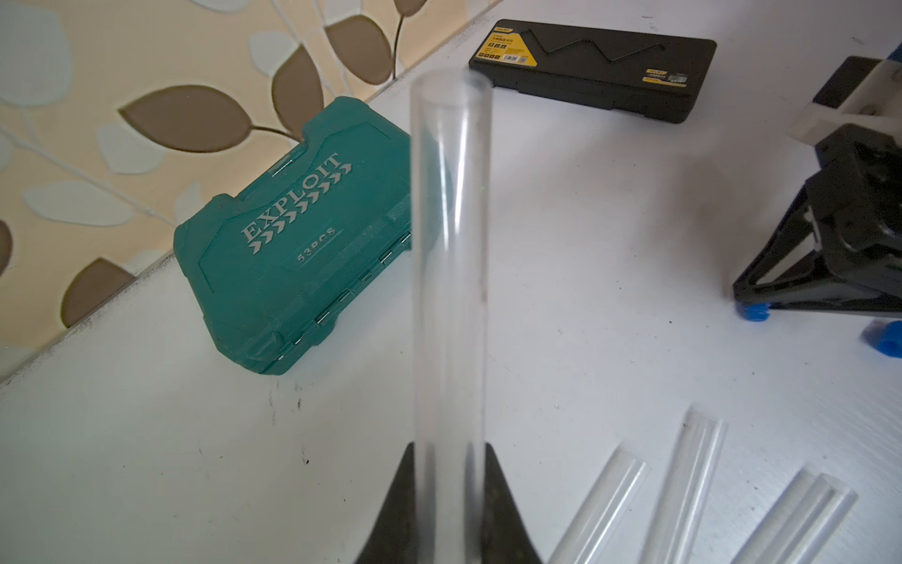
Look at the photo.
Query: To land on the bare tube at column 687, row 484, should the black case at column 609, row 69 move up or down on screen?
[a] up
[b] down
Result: [b]
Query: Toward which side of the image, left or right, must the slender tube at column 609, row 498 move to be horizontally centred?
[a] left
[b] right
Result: [a]
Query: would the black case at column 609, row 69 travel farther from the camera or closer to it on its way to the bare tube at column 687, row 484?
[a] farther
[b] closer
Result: [b]
